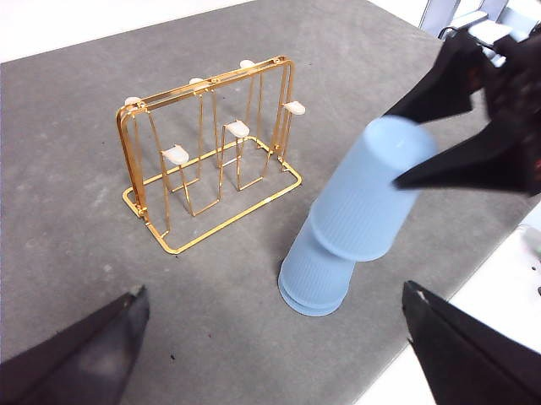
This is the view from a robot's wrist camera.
The pale blue ribbed plastic cup at (357, 215) — how far ahead of the fingertips along the approach axis? Tell me briefly. Answer: Something like 0.176 metres.
Q: lateral offset of the pale blue ribbed plastic cup at (357, 215) from the end effector's fingertips. Tell me briefly. Answer: Approximately 0.063 metres to the right.
